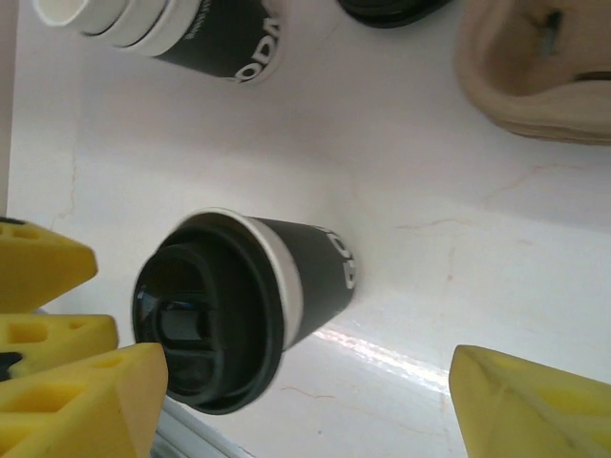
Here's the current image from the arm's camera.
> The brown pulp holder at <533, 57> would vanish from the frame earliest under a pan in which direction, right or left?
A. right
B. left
B
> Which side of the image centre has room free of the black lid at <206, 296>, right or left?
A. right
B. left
A
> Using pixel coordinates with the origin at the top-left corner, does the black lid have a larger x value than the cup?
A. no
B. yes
B
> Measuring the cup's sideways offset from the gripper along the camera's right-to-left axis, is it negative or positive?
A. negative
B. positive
B
